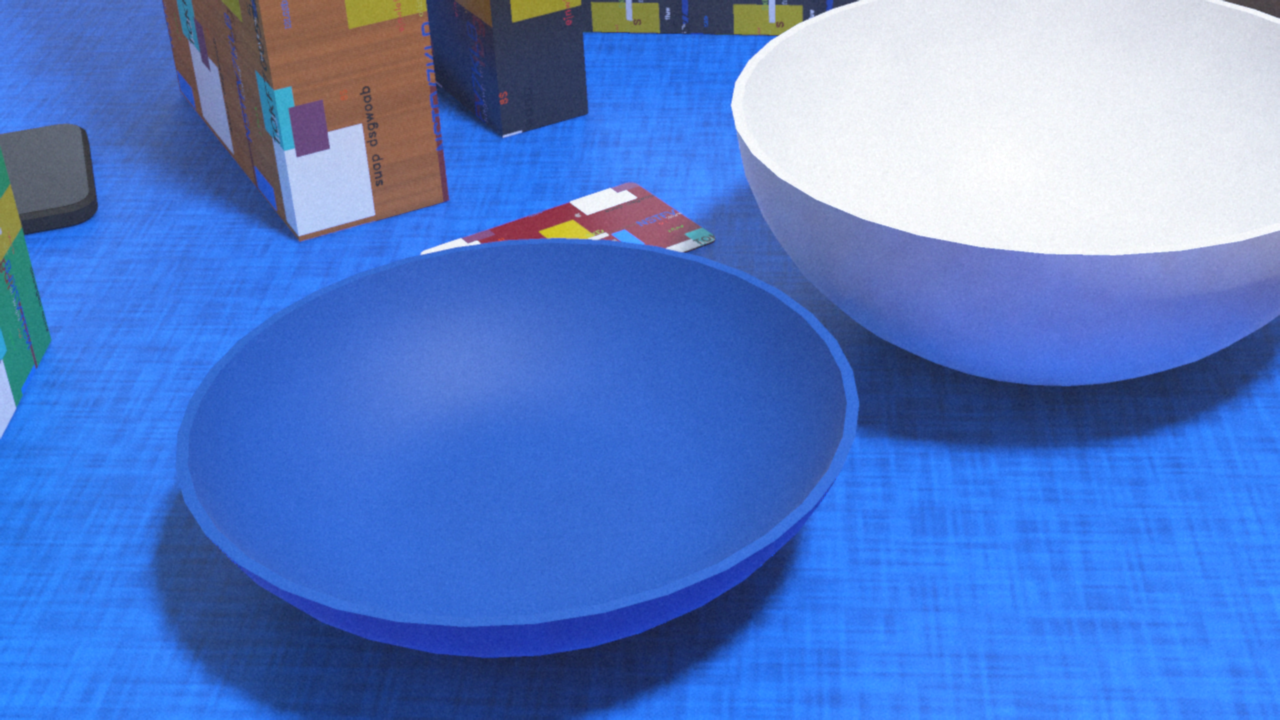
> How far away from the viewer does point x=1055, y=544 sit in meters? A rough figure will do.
0.46 m
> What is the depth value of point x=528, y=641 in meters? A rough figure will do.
0.39 m
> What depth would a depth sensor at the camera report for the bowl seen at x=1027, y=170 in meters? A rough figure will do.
0.60 m
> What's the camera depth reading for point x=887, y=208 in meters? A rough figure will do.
0.59 m
